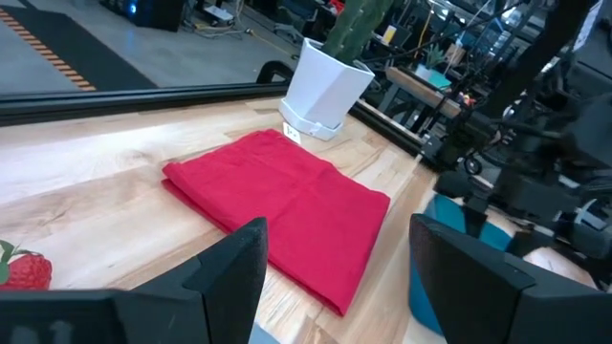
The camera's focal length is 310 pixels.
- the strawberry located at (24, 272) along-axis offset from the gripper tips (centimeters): 4.9
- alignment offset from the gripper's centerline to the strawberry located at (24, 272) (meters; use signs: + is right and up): [-0.173, -0.057]
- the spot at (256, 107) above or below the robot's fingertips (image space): above
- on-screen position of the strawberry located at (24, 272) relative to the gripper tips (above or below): below
